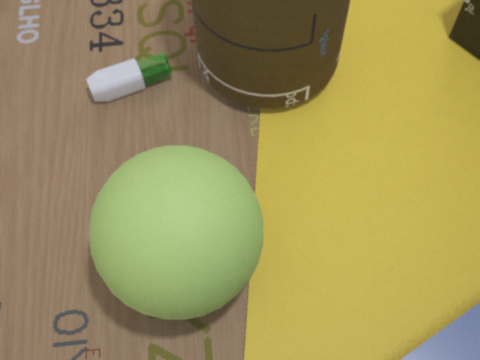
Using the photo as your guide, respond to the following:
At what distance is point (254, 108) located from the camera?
11.66 inches

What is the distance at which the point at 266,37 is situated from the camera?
0.796ft

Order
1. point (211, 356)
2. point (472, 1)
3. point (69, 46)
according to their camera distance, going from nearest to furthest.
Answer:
point (211, 356) < point (472, 1) < point (69, 46)

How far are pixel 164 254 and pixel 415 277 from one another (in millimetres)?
115

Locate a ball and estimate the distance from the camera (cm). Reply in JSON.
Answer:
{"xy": [176, 232], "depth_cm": 19.5}

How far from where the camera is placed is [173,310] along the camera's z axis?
20.8 cm

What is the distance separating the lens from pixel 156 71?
29.5 centimetres

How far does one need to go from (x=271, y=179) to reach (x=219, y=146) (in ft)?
0.10

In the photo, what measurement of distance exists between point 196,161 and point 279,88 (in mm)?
80

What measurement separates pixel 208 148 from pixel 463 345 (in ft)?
0.60

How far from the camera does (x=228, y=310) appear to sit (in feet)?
0.81

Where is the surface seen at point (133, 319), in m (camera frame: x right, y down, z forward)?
(-0.045, 0.058, 0.246)

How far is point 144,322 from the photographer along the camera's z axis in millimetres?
246

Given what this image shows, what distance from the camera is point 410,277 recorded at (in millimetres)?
251

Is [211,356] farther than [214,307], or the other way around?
[211,356]

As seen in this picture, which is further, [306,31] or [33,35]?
[33,35]

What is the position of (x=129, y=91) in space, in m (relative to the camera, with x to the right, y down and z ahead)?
(-0.056, -0.045, 0.296)

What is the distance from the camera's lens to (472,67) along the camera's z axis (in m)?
0.30
